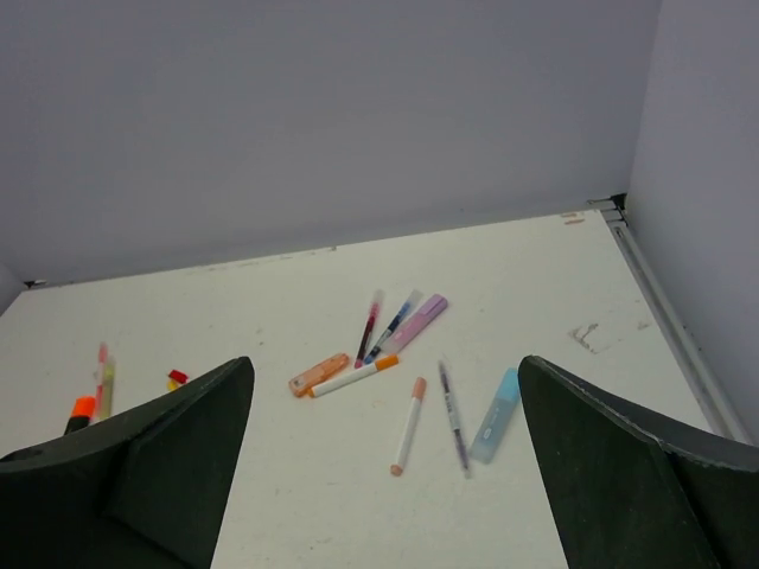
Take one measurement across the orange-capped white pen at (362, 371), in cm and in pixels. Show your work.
Actual span ~ 12.3 cm
Opposite edges: (309, 394), (397, 357)
Span in pixels = sqrt((397 - 309)**2 + (394 - 357)**2) = 95 px
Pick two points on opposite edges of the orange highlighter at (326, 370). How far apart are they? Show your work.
Actual span ~ 8.7 cm
Opposite edges: (291, 392), (349, 357)
Span in pixels = sqrt((349 - 291)**2 + (392 - 357)**2) = 68 px
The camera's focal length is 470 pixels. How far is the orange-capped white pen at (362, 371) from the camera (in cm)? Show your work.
Distance = focal length * actual span / span in pixels = 470 * 12.3 / 95 = 60.9 cm
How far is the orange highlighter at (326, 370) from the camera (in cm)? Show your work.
Distance = focal length * actual span / span in pixels = 470 * 8.7 / 68 = 60.1 cm
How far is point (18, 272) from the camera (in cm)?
93.8
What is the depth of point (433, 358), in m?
0.60
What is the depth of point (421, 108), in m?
0.68
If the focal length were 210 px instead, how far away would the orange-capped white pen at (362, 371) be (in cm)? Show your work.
Distance = focal length * actual span / span in pixels = 210 * 12.3 / 95 = 27.2 cm
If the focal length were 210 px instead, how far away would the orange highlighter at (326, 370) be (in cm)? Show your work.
Distance = focal length * actual span / span in pixels = 210 * 8.7 / 68 = 26.9 cm
